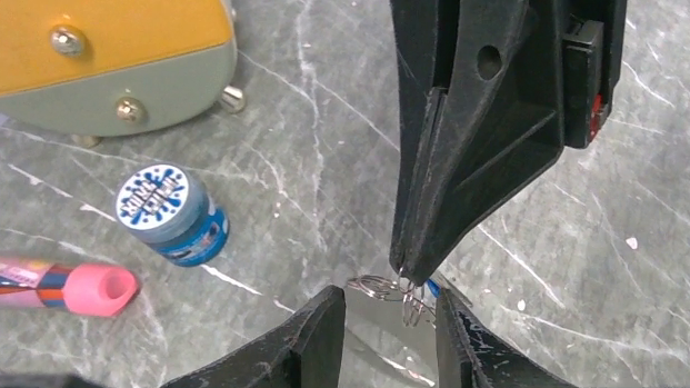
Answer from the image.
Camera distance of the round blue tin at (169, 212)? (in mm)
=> Depth: 360 mm.
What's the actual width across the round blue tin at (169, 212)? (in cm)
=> My estimate is 8.9 cm.
